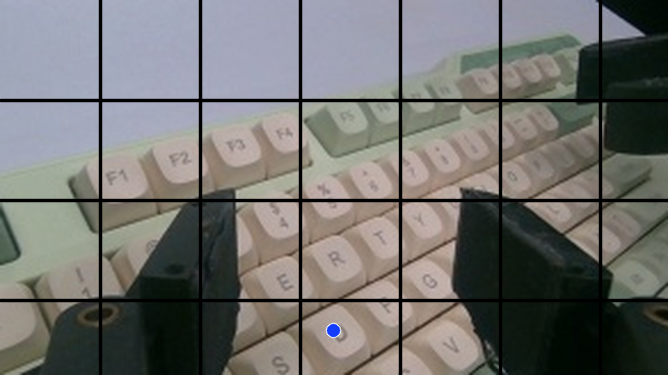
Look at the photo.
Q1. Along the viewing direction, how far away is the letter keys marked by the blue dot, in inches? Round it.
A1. 5 inches.

